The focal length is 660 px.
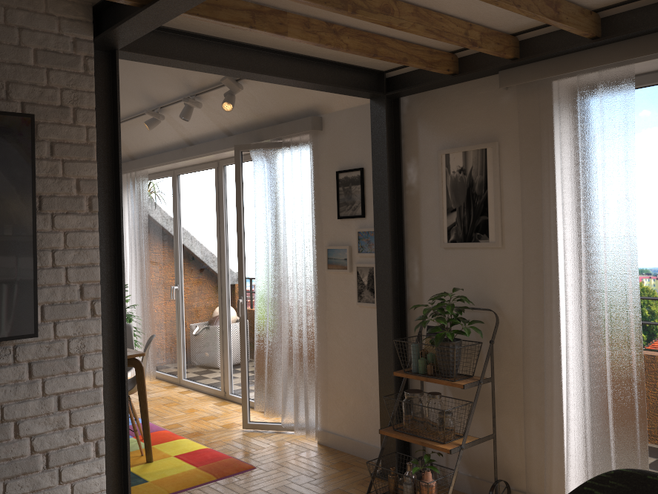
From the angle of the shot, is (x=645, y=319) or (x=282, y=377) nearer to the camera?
(x=645, y=319)

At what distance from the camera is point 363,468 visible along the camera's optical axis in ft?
14.0

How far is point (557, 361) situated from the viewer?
332cm

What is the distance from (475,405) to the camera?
11.2 ft

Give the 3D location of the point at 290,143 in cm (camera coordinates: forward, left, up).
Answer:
(494, 29, 78)

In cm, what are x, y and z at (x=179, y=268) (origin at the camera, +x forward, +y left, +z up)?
(682, 154, -22)

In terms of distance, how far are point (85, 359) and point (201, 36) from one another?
1595 millimetres

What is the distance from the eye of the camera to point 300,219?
16.0 ft

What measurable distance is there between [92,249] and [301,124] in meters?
2.35

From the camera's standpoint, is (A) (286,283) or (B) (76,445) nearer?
(B) (76,445)

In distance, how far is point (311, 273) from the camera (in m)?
4.80

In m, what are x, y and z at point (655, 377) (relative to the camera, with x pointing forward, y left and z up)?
(3.23, -1.60, -0.64)

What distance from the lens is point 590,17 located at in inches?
116

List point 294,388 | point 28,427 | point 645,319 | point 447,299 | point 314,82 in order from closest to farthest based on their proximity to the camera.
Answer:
point 28,427, point 645,319, point 314,82, point 447,299, point 294,388

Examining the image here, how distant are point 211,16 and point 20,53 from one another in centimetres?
74

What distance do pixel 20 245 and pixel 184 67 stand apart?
1232 mm

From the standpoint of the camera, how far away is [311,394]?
4.79 meters

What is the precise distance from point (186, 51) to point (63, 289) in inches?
50.7

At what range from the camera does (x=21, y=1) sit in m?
2.52

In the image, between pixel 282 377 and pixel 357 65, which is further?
pixel 282 377

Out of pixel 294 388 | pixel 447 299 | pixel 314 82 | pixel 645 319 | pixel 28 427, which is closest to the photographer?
pixel 28 427

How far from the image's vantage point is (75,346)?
2.65m

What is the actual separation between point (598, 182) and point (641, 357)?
84 cm
